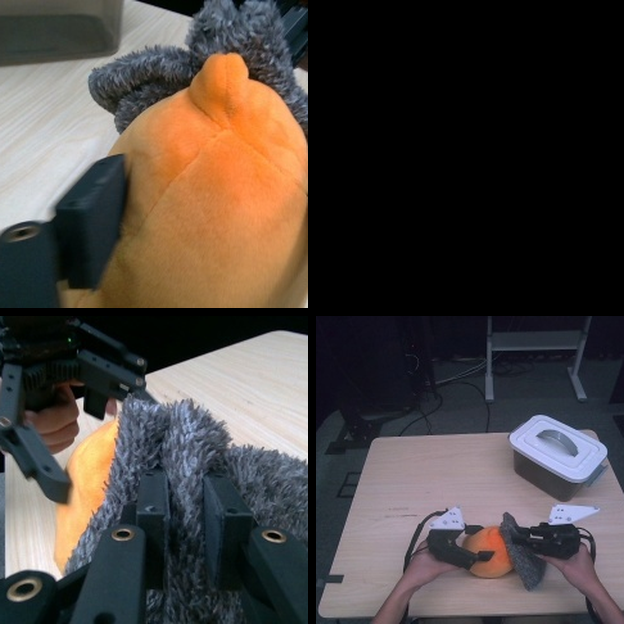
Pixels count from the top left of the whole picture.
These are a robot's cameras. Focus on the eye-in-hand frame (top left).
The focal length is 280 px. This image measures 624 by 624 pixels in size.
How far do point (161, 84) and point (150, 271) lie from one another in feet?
0.28

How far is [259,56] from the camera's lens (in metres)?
0.11

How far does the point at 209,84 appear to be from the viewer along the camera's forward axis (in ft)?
0.33

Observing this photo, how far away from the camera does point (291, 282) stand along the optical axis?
3.15 inches

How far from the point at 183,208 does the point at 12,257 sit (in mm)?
42

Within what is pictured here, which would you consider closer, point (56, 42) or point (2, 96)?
point (2, 96)

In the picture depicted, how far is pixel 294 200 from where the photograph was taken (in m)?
0.08

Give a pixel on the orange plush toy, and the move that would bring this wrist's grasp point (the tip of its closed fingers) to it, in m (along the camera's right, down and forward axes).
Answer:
(212, 192), offset (-0.010, 0.004, -0.032)

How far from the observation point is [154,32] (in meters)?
0.41

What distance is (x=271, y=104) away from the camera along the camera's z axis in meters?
0.09

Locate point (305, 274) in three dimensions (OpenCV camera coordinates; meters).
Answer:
(0.050, 0.040, 0.085)

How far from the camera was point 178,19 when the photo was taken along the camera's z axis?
17.50 inches

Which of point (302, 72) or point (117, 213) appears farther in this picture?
point (302, 72)

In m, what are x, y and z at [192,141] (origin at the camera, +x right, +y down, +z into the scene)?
(0.012, -0.004, 0.084)

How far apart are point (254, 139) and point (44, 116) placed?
23.4cm

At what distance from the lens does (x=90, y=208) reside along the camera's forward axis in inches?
2.66

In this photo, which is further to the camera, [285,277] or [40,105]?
[40,105]
